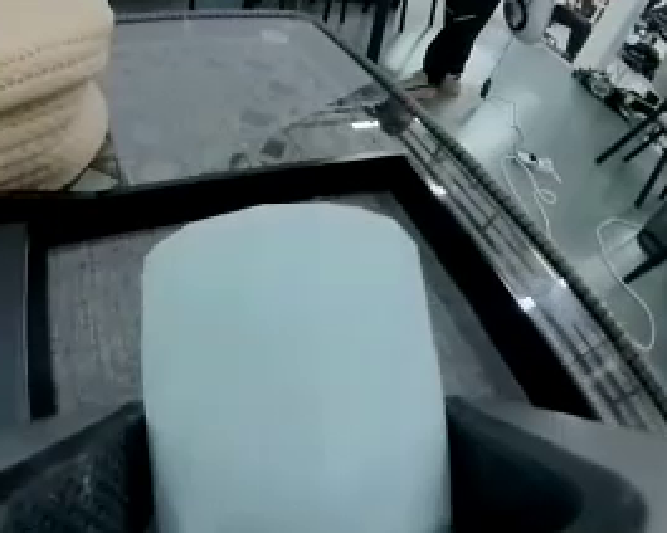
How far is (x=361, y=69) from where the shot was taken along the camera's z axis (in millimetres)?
347

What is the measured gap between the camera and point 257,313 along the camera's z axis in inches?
2.75

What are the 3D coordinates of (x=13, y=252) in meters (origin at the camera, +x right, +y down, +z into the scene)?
(-0.122, -0.003, 0.117)

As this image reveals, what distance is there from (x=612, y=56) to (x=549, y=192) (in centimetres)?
249.8

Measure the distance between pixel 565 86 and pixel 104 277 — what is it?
3570 mm

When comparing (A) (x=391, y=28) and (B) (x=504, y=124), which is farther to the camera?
(A) (x=391, y=28)

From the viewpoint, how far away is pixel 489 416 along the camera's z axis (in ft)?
0.23

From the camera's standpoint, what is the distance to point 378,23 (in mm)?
1298

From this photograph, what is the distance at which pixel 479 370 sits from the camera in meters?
0.18

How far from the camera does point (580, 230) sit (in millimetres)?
1579

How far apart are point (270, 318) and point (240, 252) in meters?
0.01

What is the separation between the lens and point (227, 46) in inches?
12.41

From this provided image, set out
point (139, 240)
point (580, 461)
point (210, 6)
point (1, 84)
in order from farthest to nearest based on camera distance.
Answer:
point (210, 6), point (139, 240), point (1, 84), point (580, 461)

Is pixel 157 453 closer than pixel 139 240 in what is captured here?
Yes

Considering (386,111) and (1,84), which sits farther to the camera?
(386,111)

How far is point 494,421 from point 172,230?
5.94 inches

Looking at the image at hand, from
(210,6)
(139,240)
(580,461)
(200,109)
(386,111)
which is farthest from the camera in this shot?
(210,6)

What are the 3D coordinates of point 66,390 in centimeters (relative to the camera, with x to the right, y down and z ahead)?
(-9.4, 4.8, 11.5)

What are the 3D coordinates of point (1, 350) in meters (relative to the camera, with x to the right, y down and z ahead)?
(-0.109, 0.031, 0.099)

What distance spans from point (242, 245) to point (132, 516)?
0.06 m

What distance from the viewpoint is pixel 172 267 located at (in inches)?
3.01

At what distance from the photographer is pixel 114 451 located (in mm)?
62
